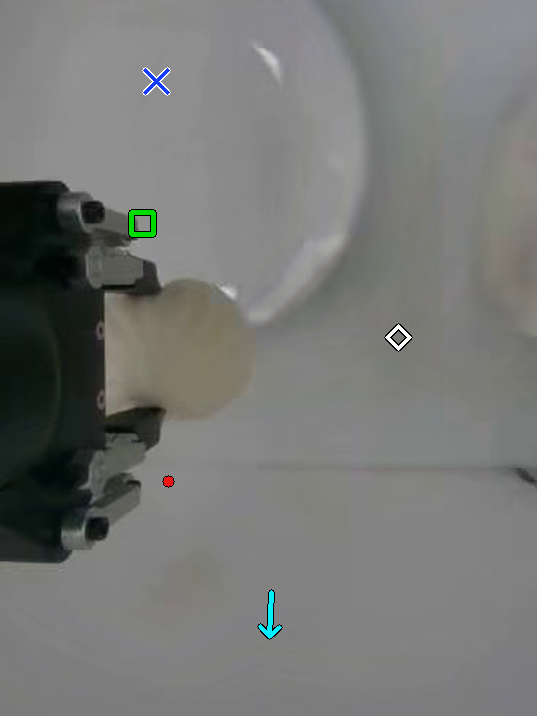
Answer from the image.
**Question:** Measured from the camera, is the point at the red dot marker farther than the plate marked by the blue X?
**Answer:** yep

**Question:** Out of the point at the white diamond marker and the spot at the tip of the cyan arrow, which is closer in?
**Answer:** the spot at the tip of the cyan arrow

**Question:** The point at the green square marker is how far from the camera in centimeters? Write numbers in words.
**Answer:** forty-one centimetres

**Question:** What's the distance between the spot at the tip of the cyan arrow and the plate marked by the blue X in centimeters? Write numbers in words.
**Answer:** forty-five centimetres

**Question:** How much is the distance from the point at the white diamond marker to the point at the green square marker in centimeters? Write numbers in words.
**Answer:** twenty-six centimetres

